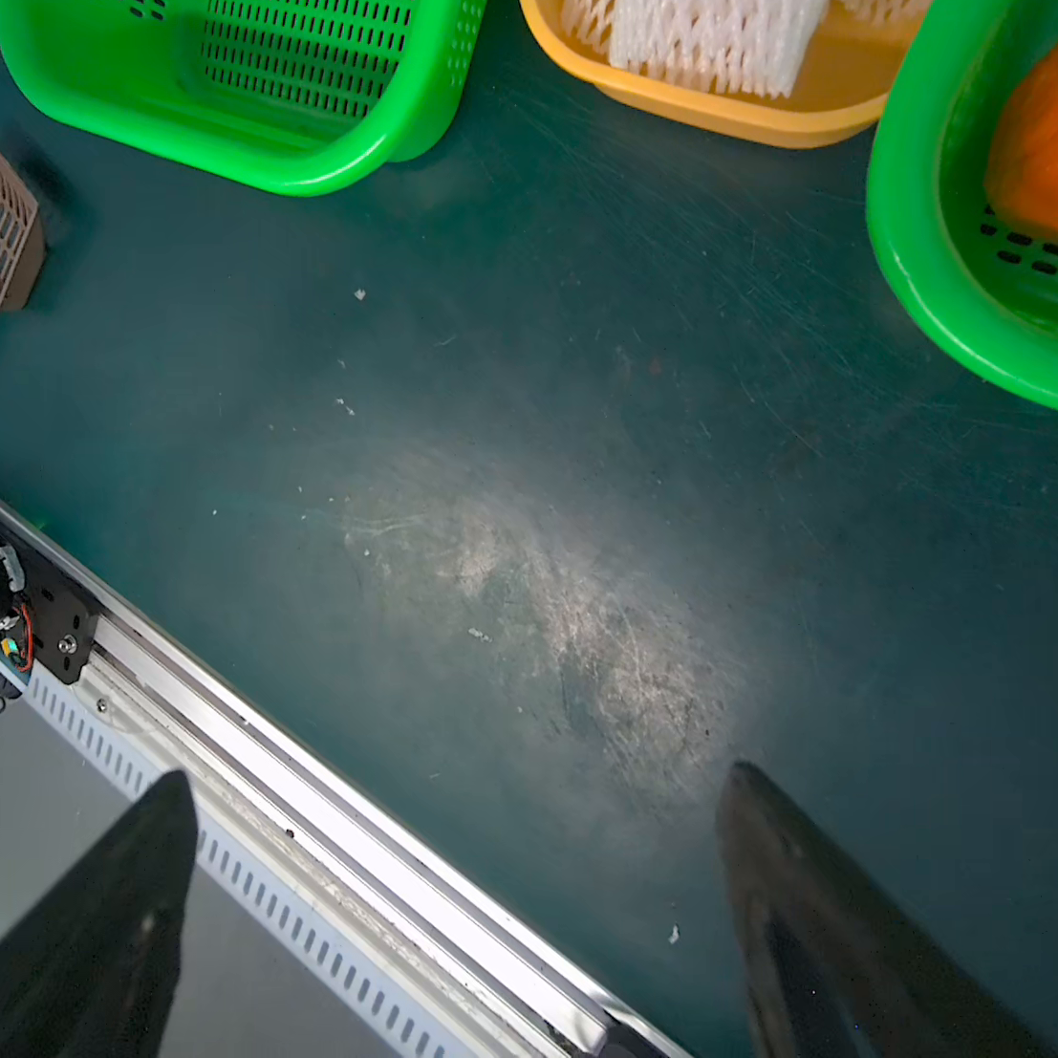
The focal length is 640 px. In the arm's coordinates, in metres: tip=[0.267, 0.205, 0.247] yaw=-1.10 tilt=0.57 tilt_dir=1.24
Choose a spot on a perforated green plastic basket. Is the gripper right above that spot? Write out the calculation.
Perforated green plastic basket: at (260, 44)
Going straight down, the gripper lands at: (649, 536)
Gap right in the picture ~ -0.226 m
Gap up in the picture ~ 0.259 m
Picture right, in the arm's axes = (cos(yaw), sin(yaw)) = (cos(-1.10), sin(-1.10)) = (0.454, -0.891)
Picture up, in the arm's axes = (-sin(yaw), cos(yaw)) = (0.891, 0.454)
Move = gap right * picture right + gap up * picture up = -0.226 * (0.454, -0.891) + 0.259 * (0.891, 0.454) = (0.128, 0.319) m
Target = tip + move = (0.267, 0.205) + (0.128, 0.319) = (0.395, 0.524) m
Distance to move = sqrt(0.128**2 + 0.319**2) = 0.344 m
Lined up (within 0.02 m)? 0.344 >= 0.02, so no
